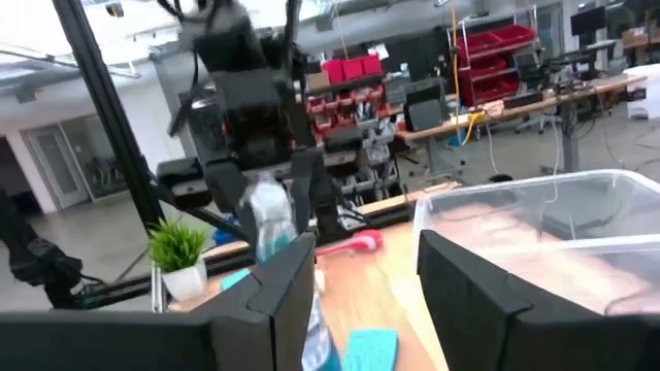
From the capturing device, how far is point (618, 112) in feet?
13.341

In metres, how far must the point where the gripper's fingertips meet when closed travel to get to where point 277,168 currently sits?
0.214

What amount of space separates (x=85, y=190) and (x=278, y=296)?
6257 mm

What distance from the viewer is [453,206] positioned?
1.585 feet

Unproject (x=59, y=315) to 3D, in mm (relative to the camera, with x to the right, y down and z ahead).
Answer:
(-29, 14, 35)

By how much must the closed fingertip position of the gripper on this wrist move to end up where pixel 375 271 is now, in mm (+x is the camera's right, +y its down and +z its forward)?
(70, 135, 499)

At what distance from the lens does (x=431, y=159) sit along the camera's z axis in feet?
9.231

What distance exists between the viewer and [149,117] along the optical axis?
4874mm

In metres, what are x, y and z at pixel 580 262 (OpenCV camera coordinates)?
(0.217, 0.065, 0.289)

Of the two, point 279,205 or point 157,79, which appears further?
point 157,79

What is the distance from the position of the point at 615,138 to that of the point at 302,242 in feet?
14.611

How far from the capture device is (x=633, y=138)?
10.773ft

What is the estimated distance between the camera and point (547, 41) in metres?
4.815

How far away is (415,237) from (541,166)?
3.303m

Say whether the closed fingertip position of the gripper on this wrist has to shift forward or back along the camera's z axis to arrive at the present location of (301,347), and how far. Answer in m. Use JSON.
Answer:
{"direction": "back", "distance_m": 0.025}

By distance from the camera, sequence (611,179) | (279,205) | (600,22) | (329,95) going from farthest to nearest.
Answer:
(600,22), (329,95), (611,179), (279,205)

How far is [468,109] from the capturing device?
2574 mm

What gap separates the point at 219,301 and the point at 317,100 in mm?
2368

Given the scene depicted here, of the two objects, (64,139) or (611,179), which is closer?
(611,179)

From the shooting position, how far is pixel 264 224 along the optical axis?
257 mm

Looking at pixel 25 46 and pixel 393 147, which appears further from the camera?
pixel 25 46

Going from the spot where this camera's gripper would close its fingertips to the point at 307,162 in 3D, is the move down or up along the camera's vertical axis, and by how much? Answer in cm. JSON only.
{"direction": "up", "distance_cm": 4.1}

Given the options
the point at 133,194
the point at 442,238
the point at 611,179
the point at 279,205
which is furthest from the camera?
the point at 133,194

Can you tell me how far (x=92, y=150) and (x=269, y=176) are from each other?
5845mm

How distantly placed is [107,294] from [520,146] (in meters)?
4.145

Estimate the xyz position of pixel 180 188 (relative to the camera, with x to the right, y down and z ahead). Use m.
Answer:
(-0.134, 0.000, 0.295)

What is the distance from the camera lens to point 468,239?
50.1 centimetres
